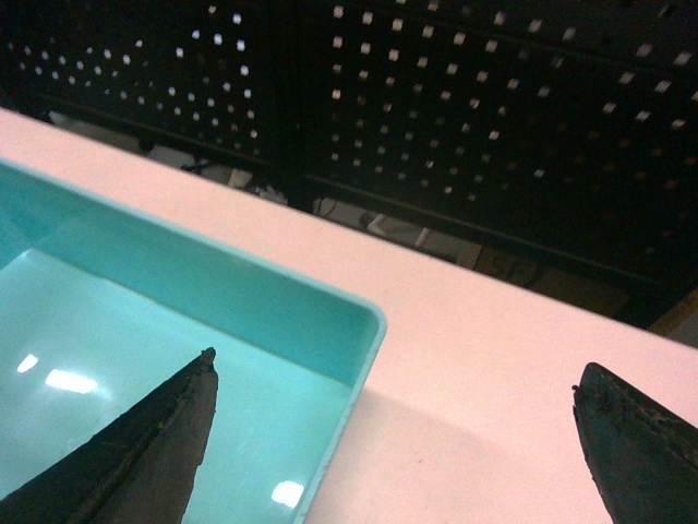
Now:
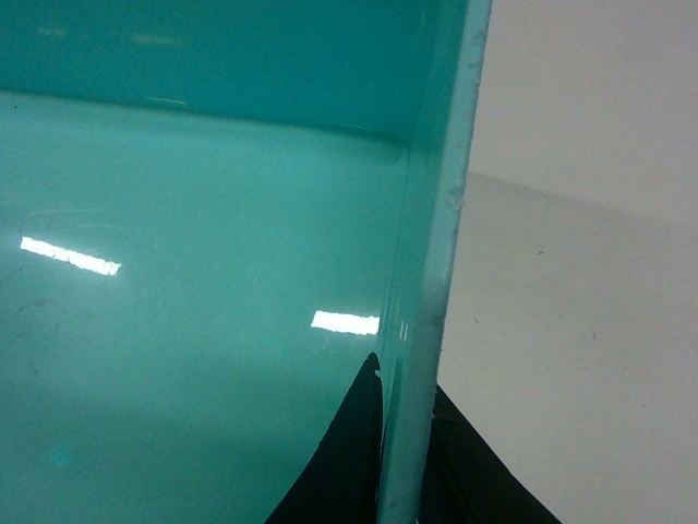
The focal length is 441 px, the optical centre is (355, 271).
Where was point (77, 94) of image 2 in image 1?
[175, 324]
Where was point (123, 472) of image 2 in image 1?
out of view
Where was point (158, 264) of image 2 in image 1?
hidden
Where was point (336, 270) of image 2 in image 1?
[304, 462]
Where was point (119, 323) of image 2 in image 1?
hidden
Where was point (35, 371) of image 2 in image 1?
hidden
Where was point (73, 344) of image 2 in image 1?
hidden
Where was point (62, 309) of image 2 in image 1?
hidden
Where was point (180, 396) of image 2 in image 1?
out of view
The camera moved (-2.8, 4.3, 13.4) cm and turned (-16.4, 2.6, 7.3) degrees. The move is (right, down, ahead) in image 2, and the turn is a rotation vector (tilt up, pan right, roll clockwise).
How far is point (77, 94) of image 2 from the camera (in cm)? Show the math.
Same point in image 1: (175, 324)
Lens distortion: small
With the camera's turn undone = (175, 324) rotated by (16.4, -2.6, -7.3) degrees = (152, 221)
Disparity in y = 221 - 94 = 127 px
Pixels from centre = 221 - 271 = -50 px
Depth = (focal length × move down - pixels from centre × move ahead) / disparity = (441 × 4.3 - (-50) × 13.4) / 127 = (1896.3 - (-670)) / 127 = 2566.3 / 127 = 20.2 cm
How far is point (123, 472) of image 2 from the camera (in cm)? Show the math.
Same point in image 1: out of view, so can't triangulate
Depth ≈ 15.8 cm
